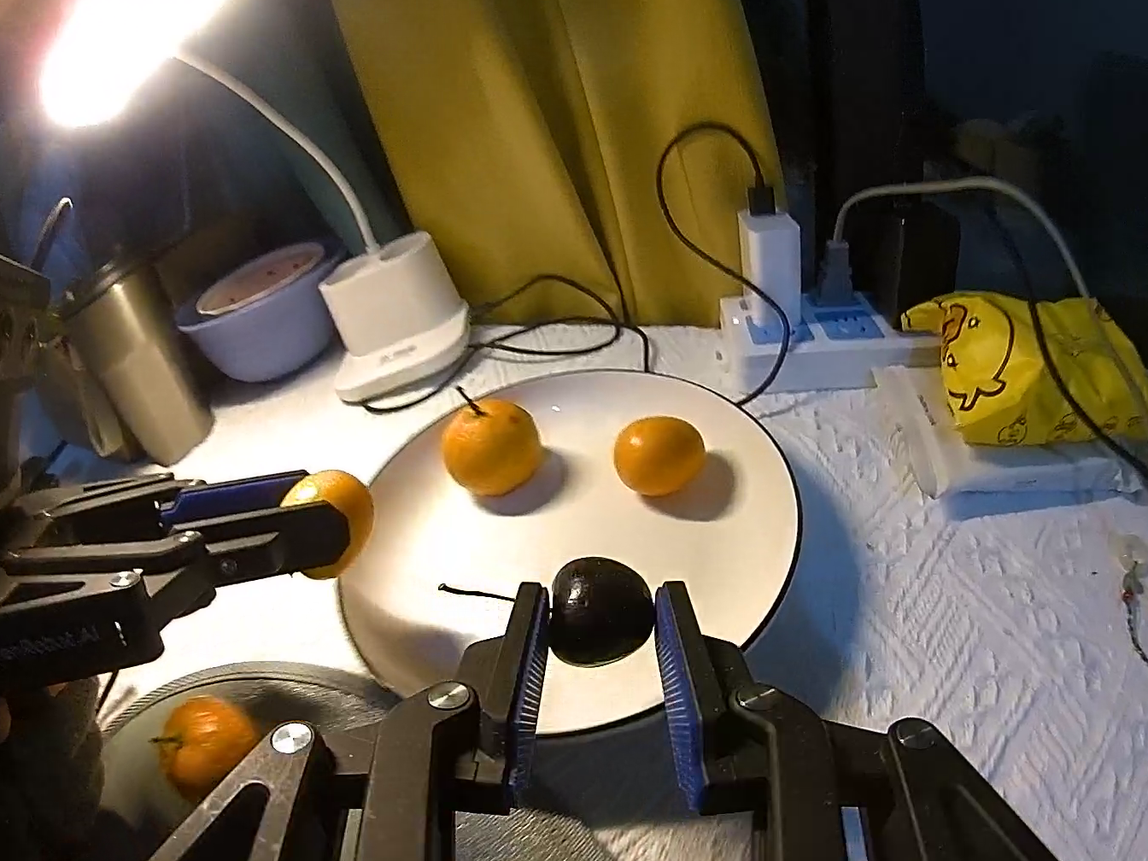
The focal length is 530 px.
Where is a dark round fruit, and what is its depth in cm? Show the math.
Pixel: (600, 600)
Edge pixels: (601, 557), (601, 664)
Size in the image = 664 - 557 = 107 px
Real size ~ 2.6 cm
Distance = focal length * real size / size in the image = 530 * 2.6 / 107 = 12.9 cm
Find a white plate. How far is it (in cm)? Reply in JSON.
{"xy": [728, 534], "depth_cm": 19.4}
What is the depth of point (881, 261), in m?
0.243
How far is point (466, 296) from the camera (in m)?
0.376
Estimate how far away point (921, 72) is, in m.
0.212
